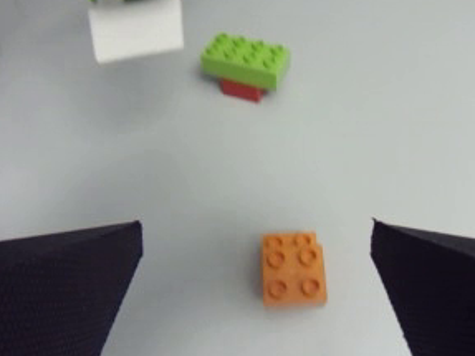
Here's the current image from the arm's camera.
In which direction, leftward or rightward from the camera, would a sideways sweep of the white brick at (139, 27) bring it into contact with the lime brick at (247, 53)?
rightward

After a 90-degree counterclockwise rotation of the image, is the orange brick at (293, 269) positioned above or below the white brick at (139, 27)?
above

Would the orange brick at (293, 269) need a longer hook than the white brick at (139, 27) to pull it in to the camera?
yes

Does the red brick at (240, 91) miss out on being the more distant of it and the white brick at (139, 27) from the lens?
no

